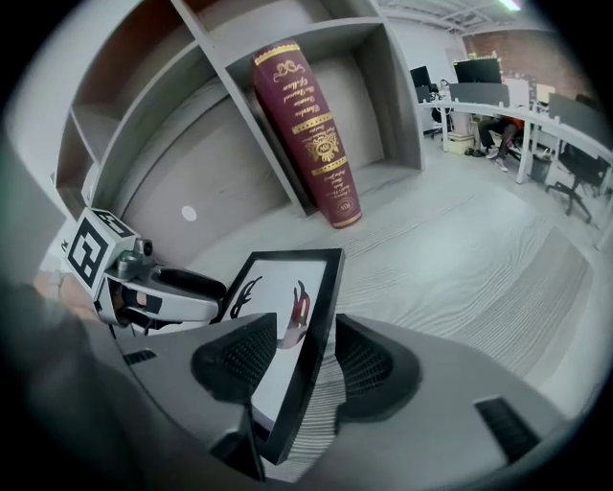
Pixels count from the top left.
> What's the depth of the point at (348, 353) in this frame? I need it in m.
Around 0.084m.
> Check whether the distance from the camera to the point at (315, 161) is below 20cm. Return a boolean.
True
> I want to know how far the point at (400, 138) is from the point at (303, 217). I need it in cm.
That's roughly 27.3cm.
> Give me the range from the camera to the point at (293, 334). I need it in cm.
I'd say 12.4cm.
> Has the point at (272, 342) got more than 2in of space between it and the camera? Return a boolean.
True
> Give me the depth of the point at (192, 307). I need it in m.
0.117m or so.
